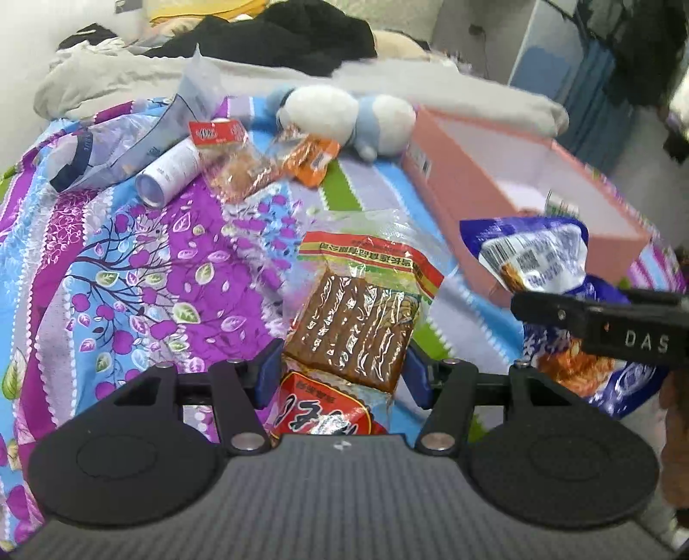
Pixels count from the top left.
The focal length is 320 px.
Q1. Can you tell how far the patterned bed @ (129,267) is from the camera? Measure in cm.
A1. 28.4 centimetres, roughly.

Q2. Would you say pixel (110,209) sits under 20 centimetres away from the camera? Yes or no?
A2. no

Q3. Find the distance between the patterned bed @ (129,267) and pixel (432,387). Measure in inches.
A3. approx 12.4 inches

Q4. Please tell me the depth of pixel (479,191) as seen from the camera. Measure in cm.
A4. The depth is 33.8 centimetres.

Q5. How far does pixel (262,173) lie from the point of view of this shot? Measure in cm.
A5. Around 43.0 centimetres.

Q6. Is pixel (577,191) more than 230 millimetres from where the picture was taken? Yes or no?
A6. yes

